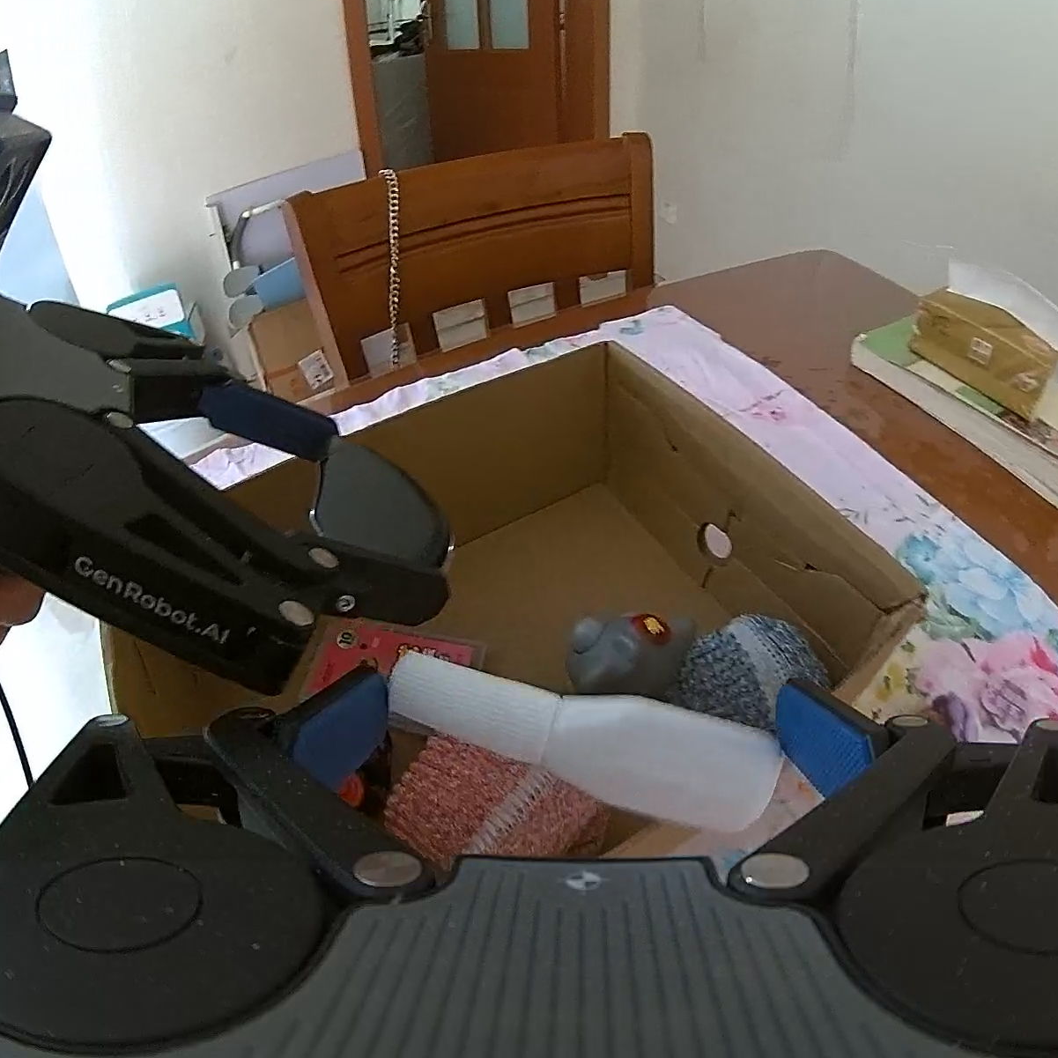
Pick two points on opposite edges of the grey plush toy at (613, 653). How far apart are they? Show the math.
Actual size ≈ 4.9 cm
Endpoints: (568, 650), (684, 658)
Size in pixels = √((684 - 568)² + (658 - 650)²) = 116 px
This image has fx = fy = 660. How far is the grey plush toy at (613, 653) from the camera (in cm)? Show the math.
Distance from the camera = focal length × actual size / size in pixels = 660 × 4.9 / 116 = 27.9 cm
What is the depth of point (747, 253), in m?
1.71
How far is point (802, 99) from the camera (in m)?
1.28
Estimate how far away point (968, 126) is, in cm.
97.0
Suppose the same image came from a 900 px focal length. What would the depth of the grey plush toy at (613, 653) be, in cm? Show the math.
Distance from the camera = focal length × actual size / size in pixels = 900 × 4.9 / 116 = 38.0 cm
